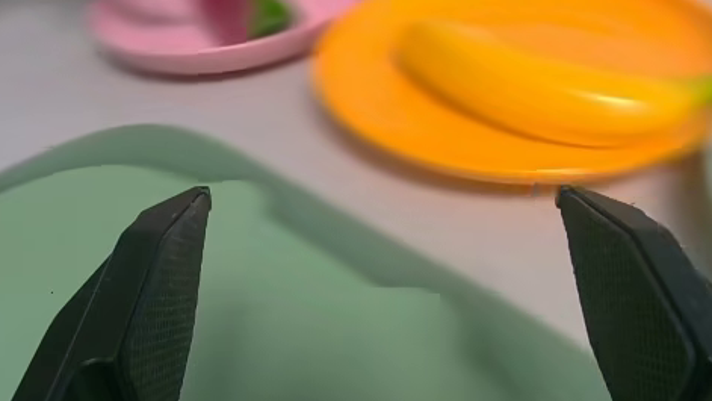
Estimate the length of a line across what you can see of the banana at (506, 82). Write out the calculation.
Real size ~ 14.2 cm
Opposite edges: (397, 62), (692, 118)
Size in the image = sqrt((692 - 397)**2 + (118 - 62)**2) = 300 px
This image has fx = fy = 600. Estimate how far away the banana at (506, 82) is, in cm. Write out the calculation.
Distance = focal length * real size / size in the image = 600 * 14.2 / 300 = 28.4 cm
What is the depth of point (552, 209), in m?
0.241
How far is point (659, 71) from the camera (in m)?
0.291
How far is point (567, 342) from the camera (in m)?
0.193
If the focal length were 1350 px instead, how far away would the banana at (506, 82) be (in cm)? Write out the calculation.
Distance = focal length * real size / size in the image = 1350 * 14.2 / 300 = 63.9 cm
